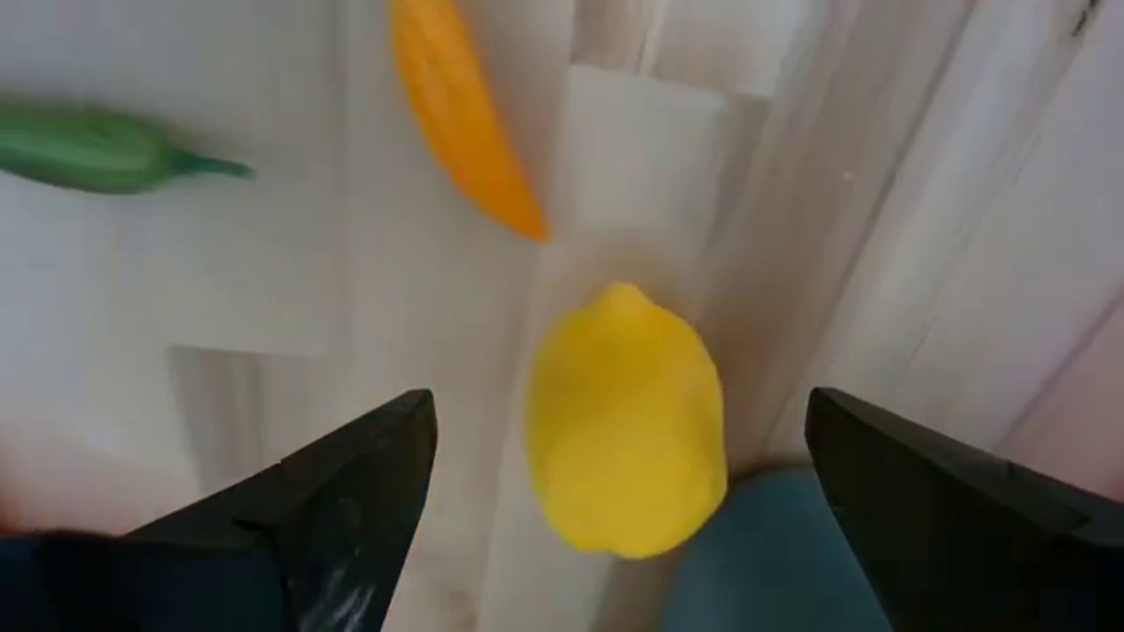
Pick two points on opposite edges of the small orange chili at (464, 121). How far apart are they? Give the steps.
Real size: about 1.5 cm
Opposite edges: (426, 137), (497, 108)
Apparent size = sqrt((497 - 426)^2 + (137 - 108)^2) = 77 px
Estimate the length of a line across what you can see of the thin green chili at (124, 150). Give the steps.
Real size: about 1.7 cm
Opposite edges: (119, 194), (129, 112)
Apparent size = sqrt((129 - 119)^2 + (194 - 112)^2) = 83 px
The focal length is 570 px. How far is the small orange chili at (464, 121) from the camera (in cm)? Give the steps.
Distance from the camera = focal length * real size / apparent size = 570 * 1.5 / 77 = 11.1 cm
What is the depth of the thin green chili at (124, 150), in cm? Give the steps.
Distance from the camera = focal length * real size / apparent size = 570 * 1.7 / 83 = 11.7 cm
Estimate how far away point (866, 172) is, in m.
0.132
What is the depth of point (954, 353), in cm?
16.2
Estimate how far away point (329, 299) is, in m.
0.138
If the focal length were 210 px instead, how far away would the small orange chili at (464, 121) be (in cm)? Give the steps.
Distance from the camera = focal length * real size / apparent size = 210 * 1.5 / 77 = 4.1 cm
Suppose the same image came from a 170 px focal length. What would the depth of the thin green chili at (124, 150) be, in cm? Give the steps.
Distance from the camera = focal length * real size / apparent size = 170 * 1.7 / 83 = 3.5 cm
